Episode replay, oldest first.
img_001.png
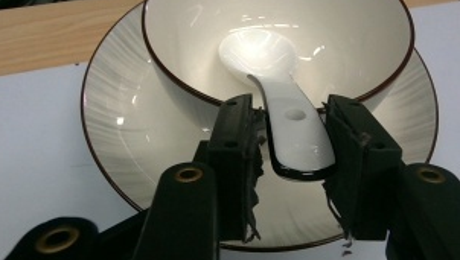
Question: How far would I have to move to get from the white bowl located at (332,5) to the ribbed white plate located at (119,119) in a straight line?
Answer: Roughly 12.5 centimeters.

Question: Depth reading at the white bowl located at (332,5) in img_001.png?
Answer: Roughly 16.7 centimeters.

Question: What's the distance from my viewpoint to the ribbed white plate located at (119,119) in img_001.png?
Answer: Roughly 17.2 centimeters.

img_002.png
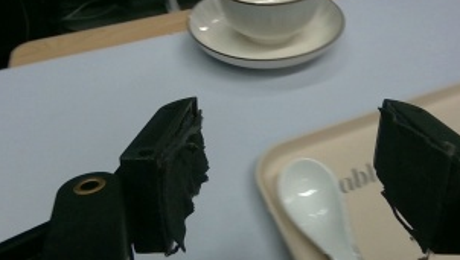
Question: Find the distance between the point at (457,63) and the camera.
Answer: Roughly 34.5 centimeters.

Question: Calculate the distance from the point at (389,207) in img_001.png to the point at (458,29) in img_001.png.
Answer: Roughly 22.8 centimeters.

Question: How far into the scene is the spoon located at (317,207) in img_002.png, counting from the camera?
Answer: Roughly 23.6 centimeters.

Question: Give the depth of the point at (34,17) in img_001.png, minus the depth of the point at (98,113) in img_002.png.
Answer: -5.6 centimeters.

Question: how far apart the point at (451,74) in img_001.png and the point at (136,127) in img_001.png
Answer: Roughly 20.4 centimeters.

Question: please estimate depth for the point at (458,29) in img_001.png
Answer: Roughly 23.2 centimeters.

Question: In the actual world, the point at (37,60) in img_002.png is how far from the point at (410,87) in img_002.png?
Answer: Roughly 44.9 centimeters.

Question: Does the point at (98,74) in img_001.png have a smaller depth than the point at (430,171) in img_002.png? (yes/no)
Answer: No.

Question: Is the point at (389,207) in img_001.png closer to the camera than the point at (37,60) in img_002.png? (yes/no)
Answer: Yes.

